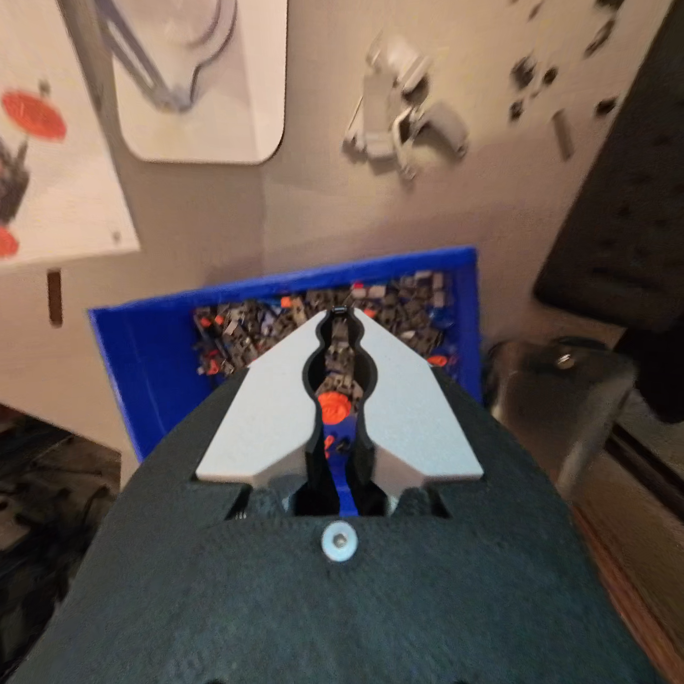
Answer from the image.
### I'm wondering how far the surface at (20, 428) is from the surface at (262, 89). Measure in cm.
Roughly 250.7 cm

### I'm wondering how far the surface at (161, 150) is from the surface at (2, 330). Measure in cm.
Roughly 35.2 cm

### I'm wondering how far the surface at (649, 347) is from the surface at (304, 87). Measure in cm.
Roughly 36.7 cm

